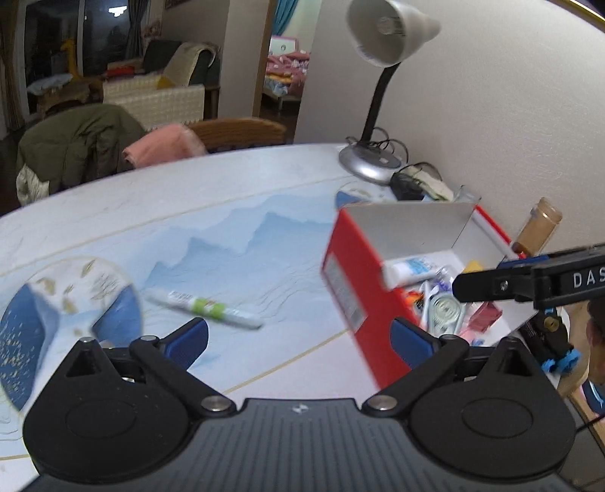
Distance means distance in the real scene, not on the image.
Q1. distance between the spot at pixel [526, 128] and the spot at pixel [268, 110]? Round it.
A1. 317 cm

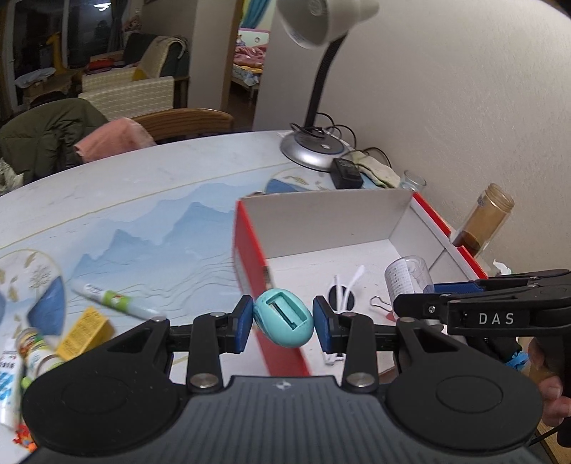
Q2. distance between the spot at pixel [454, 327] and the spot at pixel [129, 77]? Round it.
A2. 271 cm

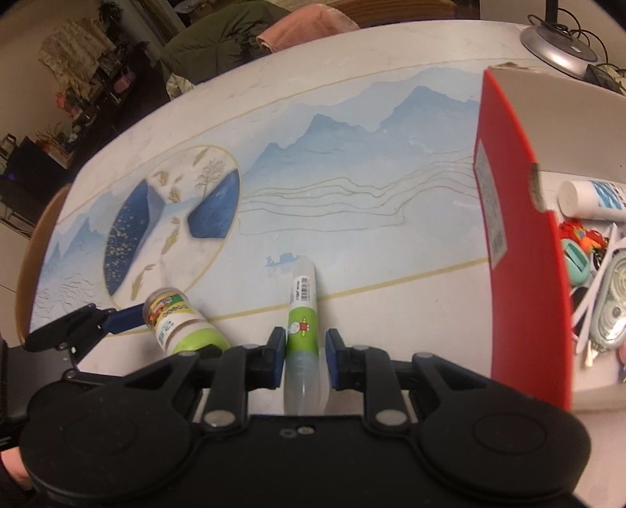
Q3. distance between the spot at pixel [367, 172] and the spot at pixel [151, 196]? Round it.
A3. 30 cm

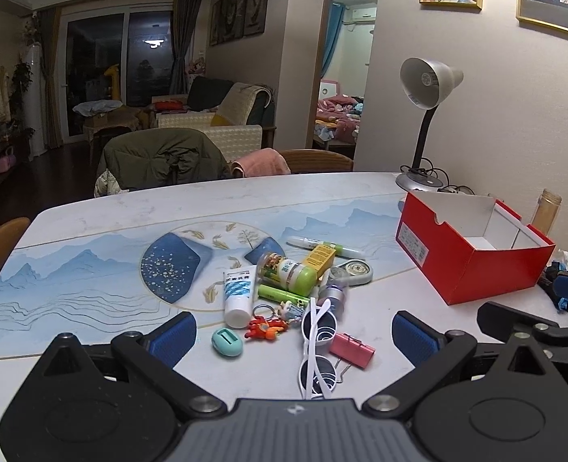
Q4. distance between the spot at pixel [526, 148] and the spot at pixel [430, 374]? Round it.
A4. 102 cm

